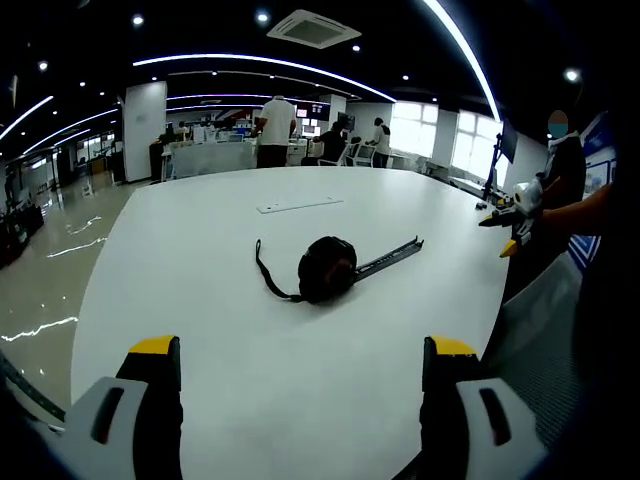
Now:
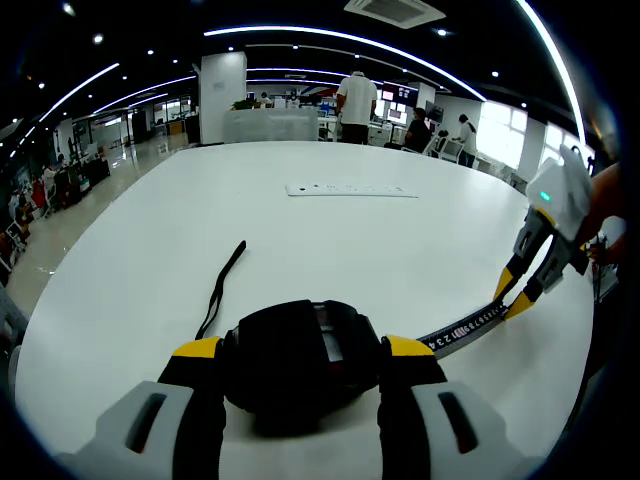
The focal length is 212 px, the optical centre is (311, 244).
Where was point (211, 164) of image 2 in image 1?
[182, 197]
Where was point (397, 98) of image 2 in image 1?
[311, 114]
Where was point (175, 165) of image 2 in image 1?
[146, 201]
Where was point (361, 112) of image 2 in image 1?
[281, 133]
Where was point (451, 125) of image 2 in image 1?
[364, 130]
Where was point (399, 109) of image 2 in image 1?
[313, 124]
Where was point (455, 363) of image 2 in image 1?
[391, 272]
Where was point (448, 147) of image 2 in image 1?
[362, 151]
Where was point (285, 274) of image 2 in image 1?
[290, 252]
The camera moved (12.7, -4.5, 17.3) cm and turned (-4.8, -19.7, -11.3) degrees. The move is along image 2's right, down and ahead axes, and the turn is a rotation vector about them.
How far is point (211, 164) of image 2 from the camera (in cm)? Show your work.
In image 1: (182, 197)
Lens distortion: too large to triangulate
Depth ~ 54.8 cm
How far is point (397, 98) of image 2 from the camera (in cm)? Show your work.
In image 1: (311, 114)
Lens distortion: too large to triangulate
Depth ~ 298.0 cm
